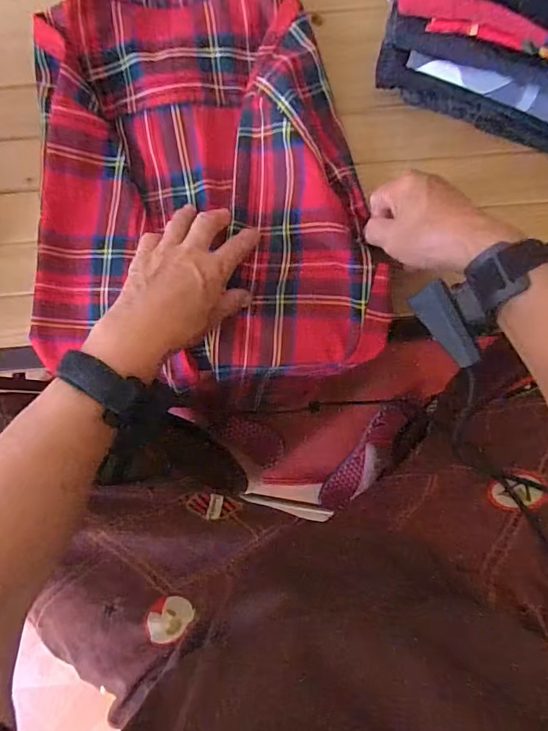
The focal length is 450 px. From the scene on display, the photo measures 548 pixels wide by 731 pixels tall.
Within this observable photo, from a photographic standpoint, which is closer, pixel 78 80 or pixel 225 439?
pixel 78 80

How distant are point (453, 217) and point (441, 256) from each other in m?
0.030

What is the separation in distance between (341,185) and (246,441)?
0.401 meters

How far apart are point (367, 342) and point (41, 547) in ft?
0.988

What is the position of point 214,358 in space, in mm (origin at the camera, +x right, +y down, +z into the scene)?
(-56, -5, 424)

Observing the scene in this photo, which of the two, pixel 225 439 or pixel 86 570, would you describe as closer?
pixel 86 570

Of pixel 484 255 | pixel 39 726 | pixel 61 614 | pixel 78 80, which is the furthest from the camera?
pixel 39 726

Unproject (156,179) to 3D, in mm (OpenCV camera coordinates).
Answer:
(-110, -172, 435)

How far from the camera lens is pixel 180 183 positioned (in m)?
0.435

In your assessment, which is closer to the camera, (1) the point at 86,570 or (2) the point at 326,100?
(1) the point at 86,570

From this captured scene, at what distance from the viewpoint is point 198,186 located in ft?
1.418

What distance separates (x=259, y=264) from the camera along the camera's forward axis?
1.420ft

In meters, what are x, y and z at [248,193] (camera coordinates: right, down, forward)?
(-0.024, -0.159, 0.434)

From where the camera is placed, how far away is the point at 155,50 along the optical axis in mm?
432

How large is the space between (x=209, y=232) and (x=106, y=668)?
0.374 metres

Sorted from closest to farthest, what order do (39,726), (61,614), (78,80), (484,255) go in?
(484,255)
(61,614)
(78,80)
(39,726)

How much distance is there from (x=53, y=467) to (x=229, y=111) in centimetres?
35.3

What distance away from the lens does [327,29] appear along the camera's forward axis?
1.493 feet

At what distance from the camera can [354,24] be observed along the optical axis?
45.3 centimetres

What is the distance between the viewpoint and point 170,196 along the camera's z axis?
0.437 meters

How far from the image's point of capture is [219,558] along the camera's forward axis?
0.399 metres

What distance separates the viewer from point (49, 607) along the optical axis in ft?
1.233

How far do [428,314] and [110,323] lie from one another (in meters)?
0.232
